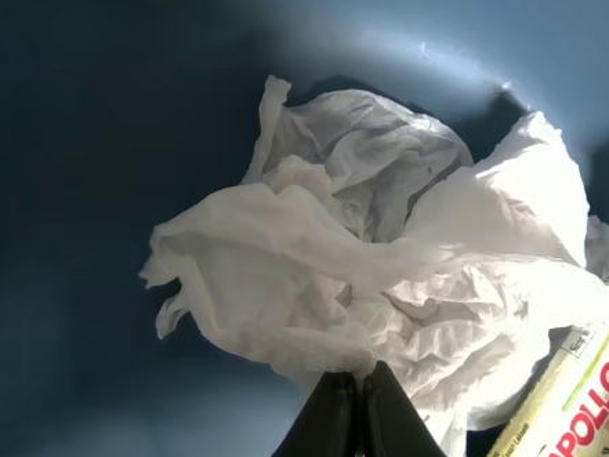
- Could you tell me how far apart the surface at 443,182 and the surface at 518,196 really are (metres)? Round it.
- Around 0.02m.
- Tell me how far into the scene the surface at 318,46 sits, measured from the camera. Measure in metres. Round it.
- Around 0.11m.
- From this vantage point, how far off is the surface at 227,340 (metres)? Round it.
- Around 0.09m.
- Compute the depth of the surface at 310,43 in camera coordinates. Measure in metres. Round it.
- Around 0.11m.
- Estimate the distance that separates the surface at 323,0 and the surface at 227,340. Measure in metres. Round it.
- Around 0.08m.
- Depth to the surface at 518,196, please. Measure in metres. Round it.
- Around 0.10m.
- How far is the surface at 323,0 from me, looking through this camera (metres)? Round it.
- Around 0.10m.
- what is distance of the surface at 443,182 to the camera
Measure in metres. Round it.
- Around 0.10m.
